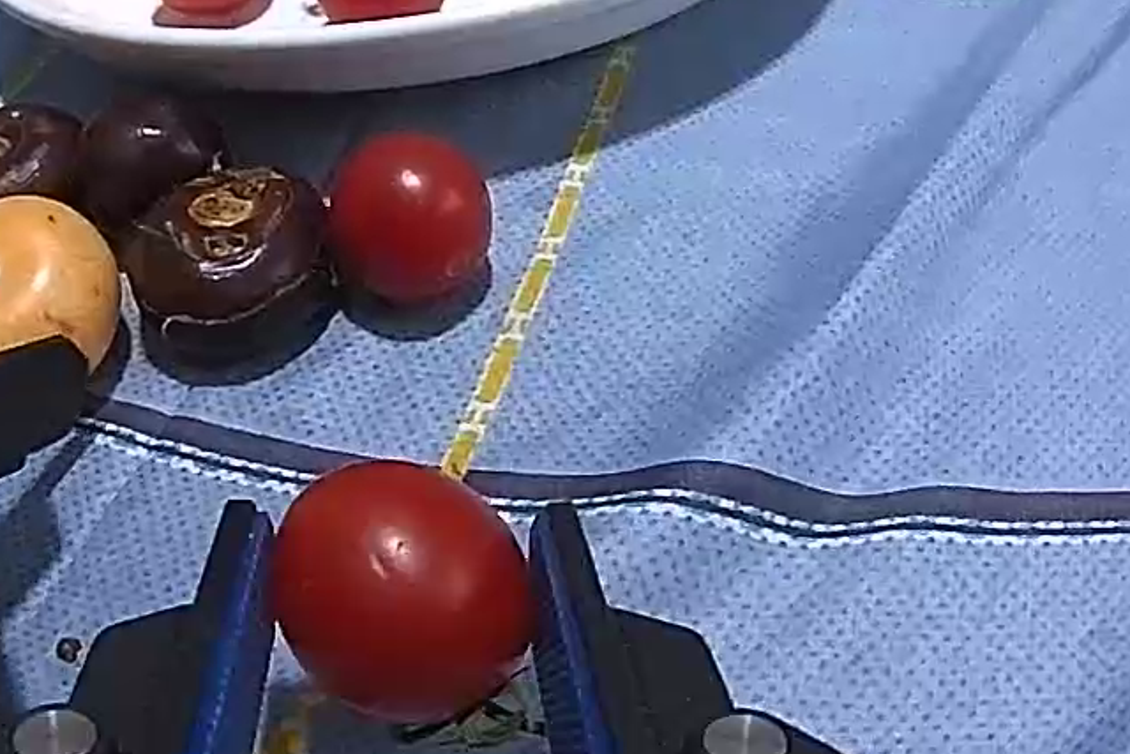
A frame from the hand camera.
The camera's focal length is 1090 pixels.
**I need to know whether the red tomato at (408, 219) is too wide for fingers that open to 0.6 in. Is it?
A: No
B: Yes**
B

**To bring the tan round fruit at (11, 286) to the red tomato at (408, 219), is the motion to the right or to the left in the image?
A: right
B: left**
A

